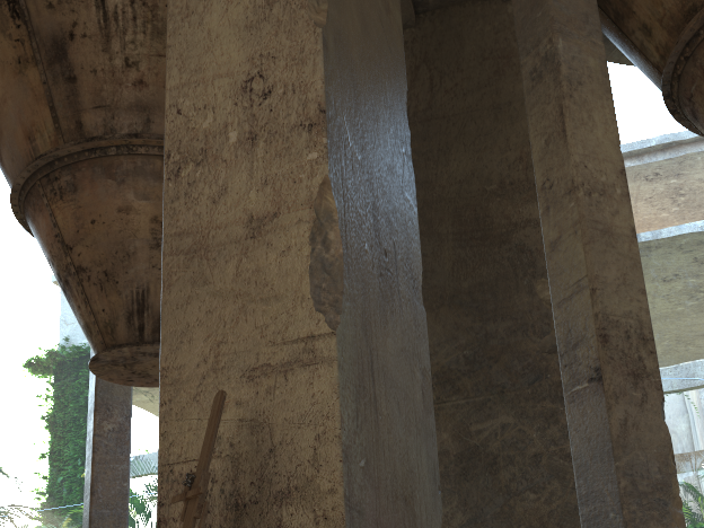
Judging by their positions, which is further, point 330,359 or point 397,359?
point 397,359

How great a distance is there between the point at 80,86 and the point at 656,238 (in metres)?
39.6

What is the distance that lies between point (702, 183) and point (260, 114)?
45.5 metres

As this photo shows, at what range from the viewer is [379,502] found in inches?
124

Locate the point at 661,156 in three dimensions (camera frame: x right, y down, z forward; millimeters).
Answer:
(14042, -4865, 44852)

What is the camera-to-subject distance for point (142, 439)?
2181cm

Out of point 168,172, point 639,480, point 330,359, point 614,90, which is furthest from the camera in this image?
point 614,90

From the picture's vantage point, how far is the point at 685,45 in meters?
5.99

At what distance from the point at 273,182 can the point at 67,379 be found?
40424mm

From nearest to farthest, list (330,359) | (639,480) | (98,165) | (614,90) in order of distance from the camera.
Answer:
(330,359)
(639,480)
(98,165)
(614,90)

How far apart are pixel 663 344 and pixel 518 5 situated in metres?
43.4

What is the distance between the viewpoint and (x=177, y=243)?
11.3ft

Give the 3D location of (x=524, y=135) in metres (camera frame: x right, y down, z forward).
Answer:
(1.25, -0.92, 7.25)

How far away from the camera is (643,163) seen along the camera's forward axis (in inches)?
1754

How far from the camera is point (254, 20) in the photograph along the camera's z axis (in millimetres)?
3739

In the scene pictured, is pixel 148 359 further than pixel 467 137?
No

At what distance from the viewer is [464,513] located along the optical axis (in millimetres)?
6406

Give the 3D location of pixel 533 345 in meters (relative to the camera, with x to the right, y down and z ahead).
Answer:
(1.21, 0.55, 6.57)

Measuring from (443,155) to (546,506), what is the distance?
2708mm

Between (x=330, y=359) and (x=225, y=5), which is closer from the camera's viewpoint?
(x=330, y=359)

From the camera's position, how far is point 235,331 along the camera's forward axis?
3.23m

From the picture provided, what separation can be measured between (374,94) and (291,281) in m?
1.21

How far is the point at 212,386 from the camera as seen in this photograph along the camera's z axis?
125 inches
